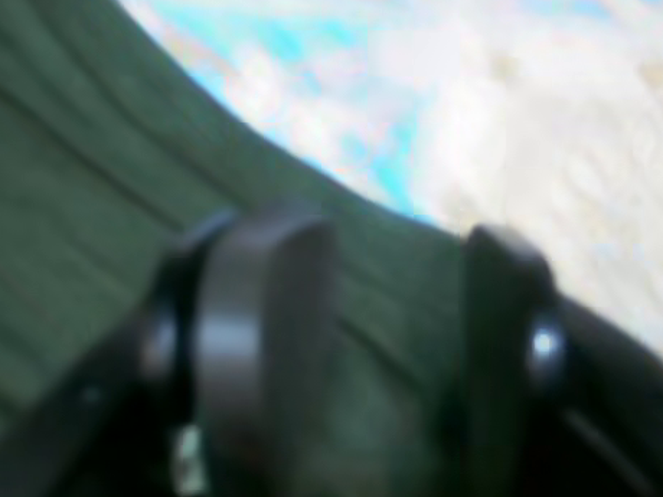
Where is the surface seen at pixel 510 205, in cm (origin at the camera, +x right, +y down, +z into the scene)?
(4.2, -1.0, 18.5)

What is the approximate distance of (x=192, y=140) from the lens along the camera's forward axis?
200 millimetres

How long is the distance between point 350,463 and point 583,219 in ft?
0.25

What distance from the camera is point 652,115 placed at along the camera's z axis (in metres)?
0.18

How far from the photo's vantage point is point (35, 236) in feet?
0.67

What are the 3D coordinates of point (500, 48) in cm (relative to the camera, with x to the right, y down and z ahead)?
(4.0, -4.7, 19.0)

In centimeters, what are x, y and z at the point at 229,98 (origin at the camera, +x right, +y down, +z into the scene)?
(-2.5, -3.6, 20.0)

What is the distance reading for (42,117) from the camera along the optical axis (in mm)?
208

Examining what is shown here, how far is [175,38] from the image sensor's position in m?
0.20

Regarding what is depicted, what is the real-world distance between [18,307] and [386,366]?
9.9 cm

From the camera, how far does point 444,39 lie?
0.19 m

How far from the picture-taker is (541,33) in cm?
18.9

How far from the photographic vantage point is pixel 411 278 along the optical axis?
17.8 centimetres

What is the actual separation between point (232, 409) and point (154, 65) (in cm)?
13.9

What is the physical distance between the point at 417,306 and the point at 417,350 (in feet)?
0.04

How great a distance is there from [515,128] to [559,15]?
0.094 feet

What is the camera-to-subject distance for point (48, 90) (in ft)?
0.68
